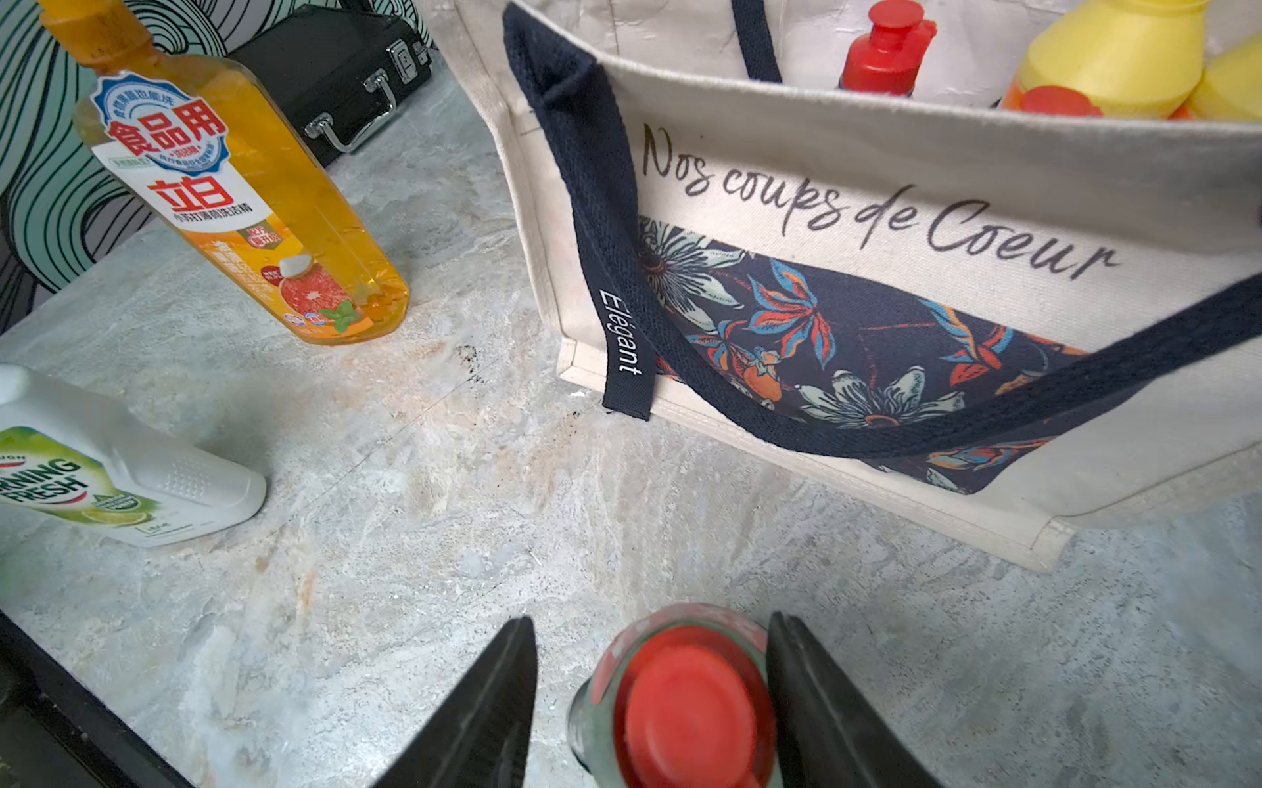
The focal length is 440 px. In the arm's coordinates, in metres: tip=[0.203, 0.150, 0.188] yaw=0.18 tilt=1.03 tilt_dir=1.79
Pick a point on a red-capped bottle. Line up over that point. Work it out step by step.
Red-capped bottle: at (887, 53)
Spot straight below the gripper: (645, 642)
Offset right in the image ≈ 0.101 m
Offset up in the image ≈ 0.203 m
Image right, in the arm's axes = (cos(yaw), sin(yaw)) = (cos(0.18), sin(0.18)) = (0.984, 0.179)
Image up, in the arm's axes = (-sin(yaw), cos(yaw)) = (-0.179, 0.984)
Move = offset right · image right + offset up · image up = 0.101 · (0.984, 0.179) + 0.203 · (-0.179, 0.984) = (0.063, 0.218) m
Goal = tip + move = (0.203, 0.150) + (0.063, 0.218) = (0.266, 0.368) m
Length of the move = √(0.063² + 0.218²) = 0.227 m
Lined up before moving (within 0.02 m)? 0.227 ≥ 0.02, so no
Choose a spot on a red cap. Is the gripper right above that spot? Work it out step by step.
Red cap: at (1053, 100)
Spot straight below the gripper: (645, 642)
Offset right in the image ≈ 0.154 m
Offset up in the image ≈ 0.168 m
Image right, in the arm's axes = (cos(yaw), sin(yaw)) = (cos(0.18), sin(0.18)) = (0.984, 0.179)
Image up, in the arm's axes = (-sin(yaw), cos(yaw)) = (-0.179, 0.984)
Move = offset right · image right + offset up · image up = 0.154 · (0.984, 0.179) + 0.168 · (-0.179, 0.984) = (0.121, 0.193) m
Goal = tip + move = (0.203, 0.150) + (0.121, 0.193) = (0.324, 0.343) m
Length of the move = √(0.121² + 0.193²) = 0.228 m
Lined up (within 0.02 m)? 0.228 ≥ 0.02, so no
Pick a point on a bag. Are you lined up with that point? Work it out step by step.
Bag: at (940, 302)
Spot straight below the gripper: (645, 642)
Offset right in the image ≈ 0.112 m
Offset up in the image ≈ 0.111 m
Image right, in the arm's axes = (cos(yaw), sin(yaw)) = (cos(0.18), sin(0.18)) = (0.984, 0.179)
Image up, in the arm's axes = (-sin(yaw), cos(yaw)) = (-0.179, 0.984)
Move = offset right · image right + offset up · image up = 0.112 · (0.984, 0.179) + 0.111 · (-0.179, 0.984) = (0.090, 0.129) m
Goal = tip + move = (0.203, 0.150) + (0.090, 0.129) = (0.293, 0.279) m
Length of the move = √(0.090² + 0.129²) = 0.157 m
Lined up (within 0.02 m)? 0.157 ≥ 0.02, so no
